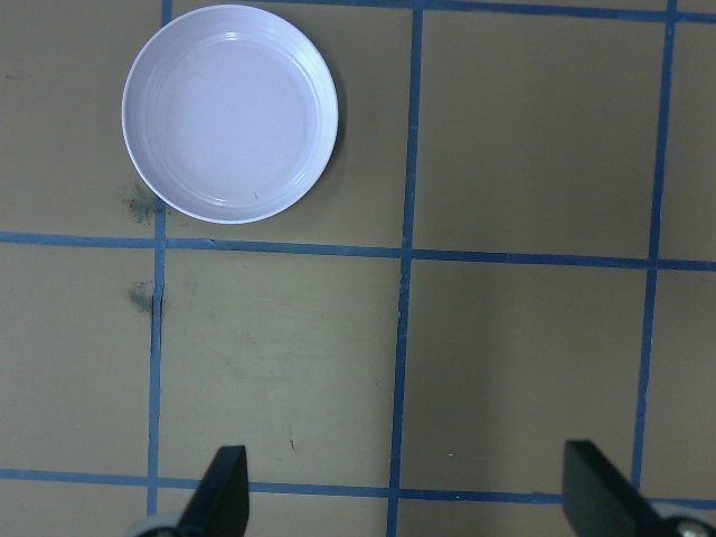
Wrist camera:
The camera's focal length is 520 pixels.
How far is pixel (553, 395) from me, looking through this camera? 51 cm.
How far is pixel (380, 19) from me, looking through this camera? 49 cm.
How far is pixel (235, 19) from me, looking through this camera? 47 cm.
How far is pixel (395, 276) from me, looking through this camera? 50 cm.
